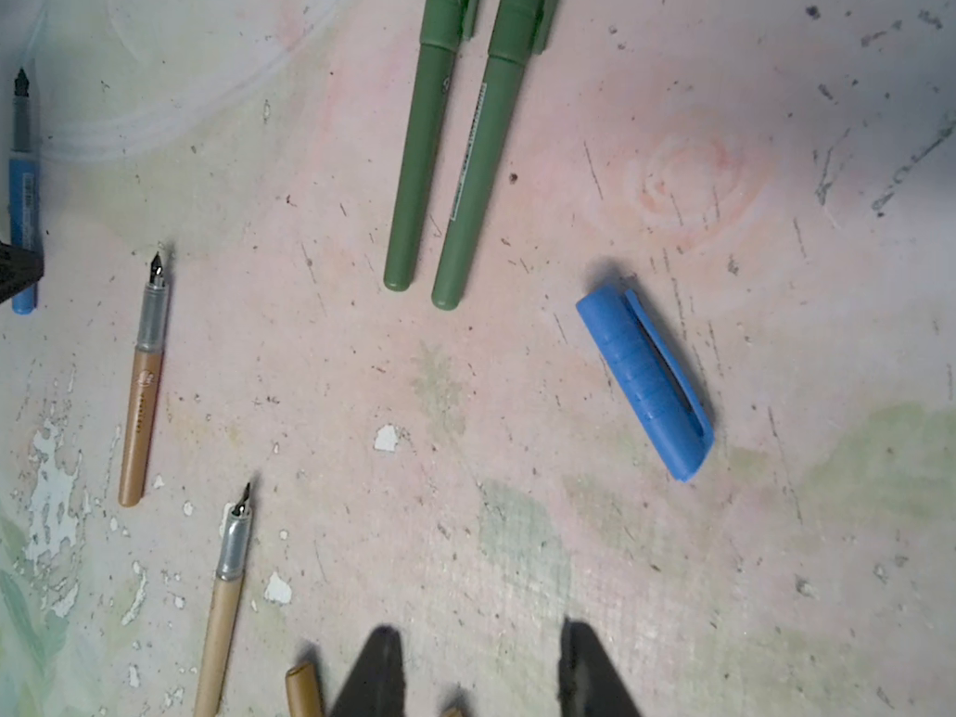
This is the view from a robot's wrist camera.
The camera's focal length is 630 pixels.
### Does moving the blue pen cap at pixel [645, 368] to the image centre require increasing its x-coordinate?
no

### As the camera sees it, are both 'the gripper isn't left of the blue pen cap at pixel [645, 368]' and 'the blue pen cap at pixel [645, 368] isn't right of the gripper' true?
no

